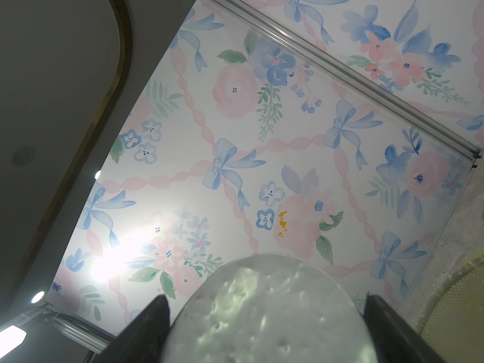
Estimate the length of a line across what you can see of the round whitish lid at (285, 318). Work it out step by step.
Real span ≈ 6.6 cm
Edges: (176, 318), (361, 318)
Apparent span = 361 - 176 = 185 px
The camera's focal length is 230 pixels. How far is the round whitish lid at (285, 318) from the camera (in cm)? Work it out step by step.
Distance = focal length × real span / apparent span = 230 × 6.6 / 185 = 8.2 cm
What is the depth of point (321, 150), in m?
0.701
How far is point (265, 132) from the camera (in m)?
0.679
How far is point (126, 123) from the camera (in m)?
0.630
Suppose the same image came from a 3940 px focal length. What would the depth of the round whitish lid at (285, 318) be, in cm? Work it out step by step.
Distance = focal length × real span / apparent span = 3940 × 6.6 / 185 = 140.6 cm
